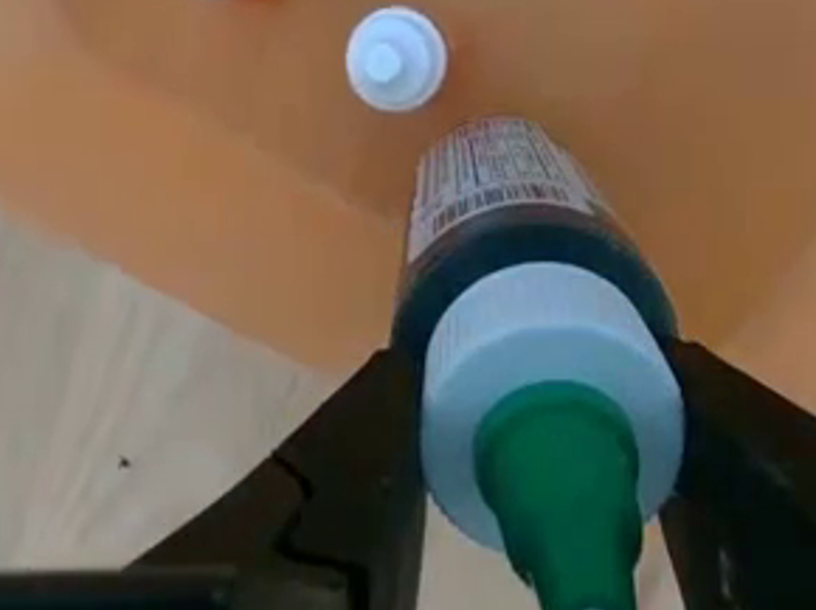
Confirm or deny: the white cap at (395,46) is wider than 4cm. No
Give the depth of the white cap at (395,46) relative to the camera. About 150mm
